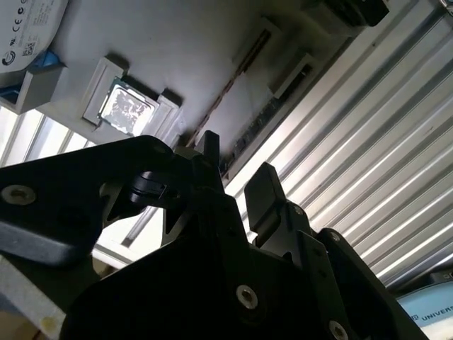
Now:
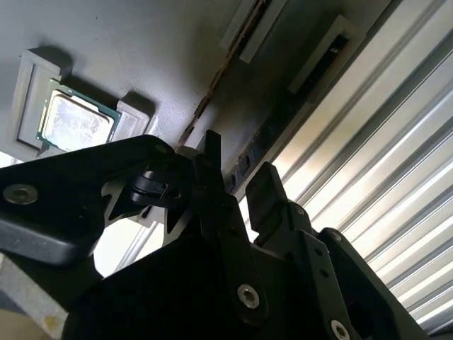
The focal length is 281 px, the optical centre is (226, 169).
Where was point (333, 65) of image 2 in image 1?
[303, 82]
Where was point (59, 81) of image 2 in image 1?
[120, 78]
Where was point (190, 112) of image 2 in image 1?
[207, 106]
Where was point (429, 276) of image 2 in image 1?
[373, 243]
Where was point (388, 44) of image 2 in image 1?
[342, 71]
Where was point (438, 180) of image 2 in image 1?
[377, 167]
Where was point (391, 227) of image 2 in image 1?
[344, 201]
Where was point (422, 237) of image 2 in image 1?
[367, 211]
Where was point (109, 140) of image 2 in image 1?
[148, 122]
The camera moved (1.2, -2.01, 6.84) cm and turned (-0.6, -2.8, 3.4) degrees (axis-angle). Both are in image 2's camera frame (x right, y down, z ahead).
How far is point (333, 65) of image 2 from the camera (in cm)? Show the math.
In image 1: (303, 82)
Lens distortion: small
Without the rotation = (303, 82) rotated by (0.6, 2.8, -3.4) degrees = (313, 73)
Disparity in x = 313 - 333 = -20 px
Pixels from centre = 313 - 226 = 87 px
Depth = (focal length × move right - pixels from centre × move ahead) / disparity = (281 × 1.2 - 87 × 6.84) / (-20) = (337.2 - 595.08) / (-20) = -257.88 / (-20) = 12.9 cm
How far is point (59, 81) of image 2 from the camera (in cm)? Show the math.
In image 1: (120, 78)
Lens distortion: small
Without the rotation = (120, 78) rotated by (0.6, 2.8, -3.4) degrees = (130, 82)
Disparity in x = 130 - 59 = 71 px
Pixels from centre = 130 - 226 = -96 px
Depth = (focal length × move right - pixels from centre × move ahead) / disparity = (281 × 1.2 - (-96) × 6.84) / 71 = (337.2 - (-656.64)) / 71 = 993.84 / 71 = 14.0 cm
